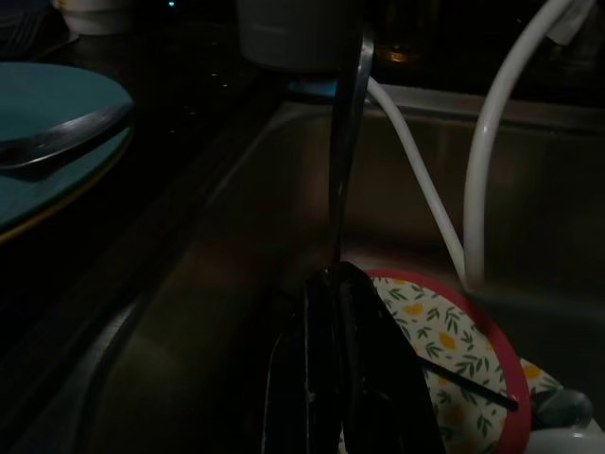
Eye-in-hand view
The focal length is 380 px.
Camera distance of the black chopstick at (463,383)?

31.2 cm.

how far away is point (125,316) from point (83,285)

2.2 cm.

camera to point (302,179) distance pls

35.1 cm.

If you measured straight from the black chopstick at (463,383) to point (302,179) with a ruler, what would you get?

22.2 cm.

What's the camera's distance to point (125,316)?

16.3 cm.

